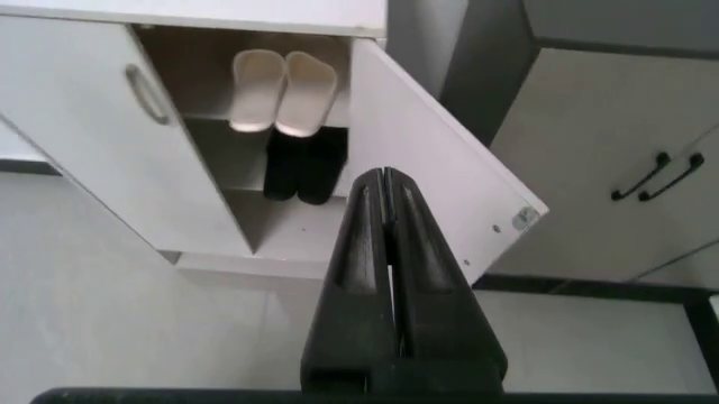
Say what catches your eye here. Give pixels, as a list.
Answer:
- open door (451,168)

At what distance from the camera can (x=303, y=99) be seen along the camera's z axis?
624 millimetres

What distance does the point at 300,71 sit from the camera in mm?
638
